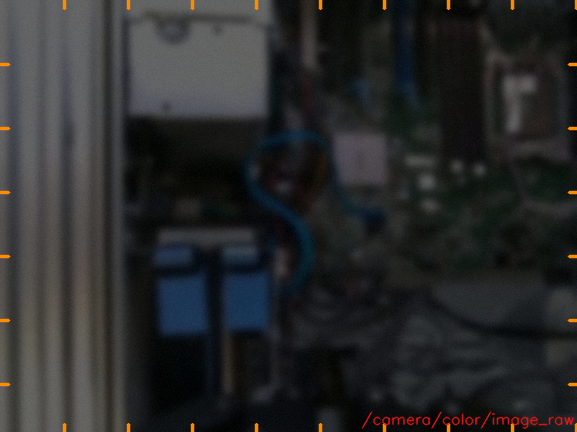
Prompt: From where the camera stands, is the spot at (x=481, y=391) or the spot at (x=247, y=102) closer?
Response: The spot at (x=247, y=102).

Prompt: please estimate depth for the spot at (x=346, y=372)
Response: ~0.130 metres.

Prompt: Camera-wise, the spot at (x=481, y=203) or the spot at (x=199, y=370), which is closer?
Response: The spot at (x=199, y=370).

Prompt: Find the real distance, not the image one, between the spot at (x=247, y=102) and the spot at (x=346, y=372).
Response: ~0.127 metres.

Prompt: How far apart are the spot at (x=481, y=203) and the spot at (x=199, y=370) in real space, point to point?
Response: ~0.268 metres.

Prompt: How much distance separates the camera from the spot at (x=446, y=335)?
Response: ~0.360 metres.

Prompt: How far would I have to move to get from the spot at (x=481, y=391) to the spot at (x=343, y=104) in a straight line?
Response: ~0.232 metres.

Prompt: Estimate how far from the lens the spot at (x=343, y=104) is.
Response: ~0.357 metres.

